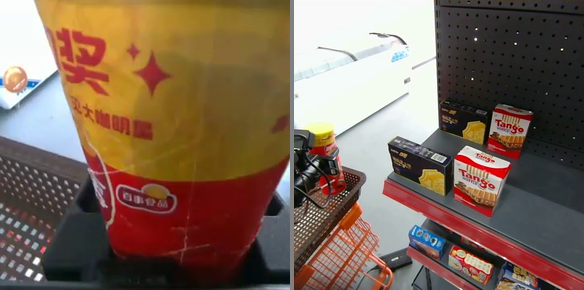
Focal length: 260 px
[request] Tell me the distance from the viewpoint to point [14, 233]. (in cm) A rough figure will do.
[reply] 28
[request] What's the depth to point [15, 209] (cm)? A rough figure will do.
[reply] 29
[request] Give me the depth of point [4, 194]. (in cm) A rough figure will do.
[reply] 29
[request] How far back from the lens is point [59, 208] (cm)? A rough figure will do.
[reply] 27
[request] From point [14, 233], how far is point [4, 194] (cm)? A rough figure will do.
[reply] 5
